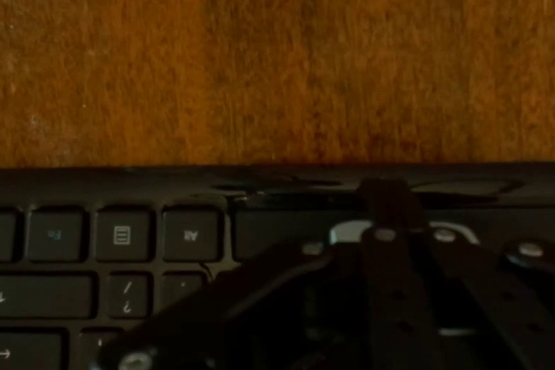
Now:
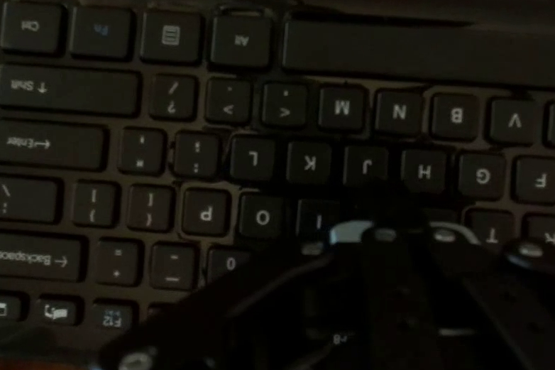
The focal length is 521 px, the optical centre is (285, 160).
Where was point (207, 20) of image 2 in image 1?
[157, 217]
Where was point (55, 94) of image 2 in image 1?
[12, 302]
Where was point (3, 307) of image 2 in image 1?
out of view
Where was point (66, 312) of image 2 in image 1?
out of view
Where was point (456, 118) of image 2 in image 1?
hidden
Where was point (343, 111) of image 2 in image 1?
hidden
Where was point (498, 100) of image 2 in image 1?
hidden
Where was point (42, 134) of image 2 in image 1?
[3, 343]
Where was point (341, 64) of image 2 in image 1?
hidden
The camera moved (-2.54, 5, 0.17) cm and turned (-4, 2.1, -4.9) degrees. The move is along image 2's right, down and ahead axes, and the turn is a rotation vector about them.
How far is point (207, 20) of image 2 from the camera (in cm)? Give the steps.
Same point in image 1: (157, 217)
Lens distortion: small
With the camera's turn undone = (157, 217) rotated by (4, -2.1, 4.9) degrees = (134, 169)
Shift in y = 169 − 20 = 149 px
Pixels from centre = 169 − 160 = 9 px
Depth = (focal length × move down − pixels from centre × move ahead) / shift = (521 × 5 − 9 × 0.17) / 149 = (2605 − 1.53) / 149 = 2603.47 / 149 = 17.5 cm
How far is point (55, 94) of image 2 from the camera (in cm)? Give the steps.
Same point in image 1: (12, 302)
Lens distortion: small
With the camera's turn undone = (12, 302) rotated by (4, -2.1, 4.9) degrees = (-18, 242)
Shift in y = 242 − 94 = 148 px
Pixels from centre = 242 − 160 = 82 px
Depth = (focal length × move down − pixels from centre × move ahead) / shift = (521 × 5 − 82 × 0.17) / 148 = (2605 − 13.94) / 148 = 2591.06 / 148 = 17.5 cm
